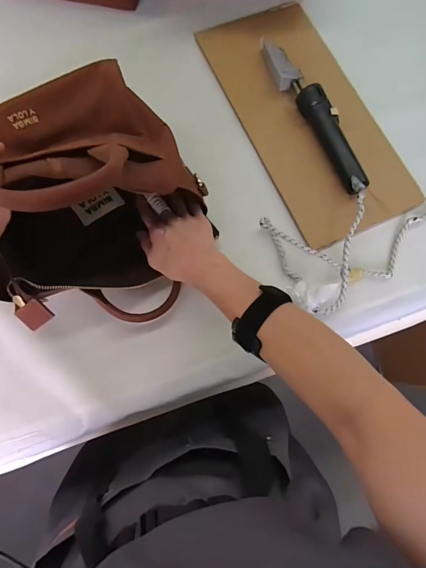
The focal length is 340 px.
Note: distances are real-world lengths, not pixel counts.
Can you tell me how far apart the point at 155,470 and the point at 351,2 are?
1125 mm

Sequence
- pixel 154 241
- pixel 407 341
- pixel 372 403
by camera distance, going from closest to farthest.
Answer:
pixel 372 403
pixel 154 241
pixel 407 341

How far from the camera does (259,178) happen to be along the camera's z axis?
1.591ft

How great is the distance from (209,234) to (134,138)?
0.433ft

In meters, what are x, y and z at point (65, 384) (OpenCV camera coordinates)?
(-0.174, 0.118, 0.402)

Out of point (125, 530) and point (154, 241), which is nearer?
point (125, 530)

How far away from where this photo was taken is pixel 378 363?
135.1 cm

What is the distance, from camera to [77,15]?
556 millimetres

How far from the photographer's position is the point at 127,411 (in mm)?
404

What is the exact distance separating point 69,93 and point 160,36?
266 millimetres

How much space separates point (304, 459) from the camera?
1.358ft

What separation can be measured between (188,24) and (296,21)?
0.17m

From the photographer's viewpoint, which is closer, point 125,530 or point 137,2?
point 125,530

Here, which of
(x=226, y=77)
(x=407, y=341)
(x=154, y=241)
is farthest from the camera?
(x=407, y=341)

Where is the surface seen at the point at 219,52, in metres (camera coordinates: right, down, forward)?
(0.011, -0.359, 0.529)

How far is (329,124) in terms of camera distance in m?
0.47

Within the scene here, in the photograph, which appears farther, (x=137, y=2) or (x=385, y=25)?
(x=385, y=25)

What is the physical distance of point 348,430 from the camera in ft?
0.80

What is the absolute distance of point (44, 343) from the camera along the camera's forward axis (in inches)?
15.82

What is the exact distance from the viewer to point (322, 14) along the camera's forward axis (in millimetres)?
889

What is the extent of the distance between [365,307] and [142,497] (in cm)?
35.2

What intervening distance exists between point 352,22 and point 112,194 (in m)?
0.87

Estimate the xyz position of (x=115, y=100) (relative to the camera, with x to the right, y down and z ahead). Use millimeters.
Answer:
(-108, -204, 378)
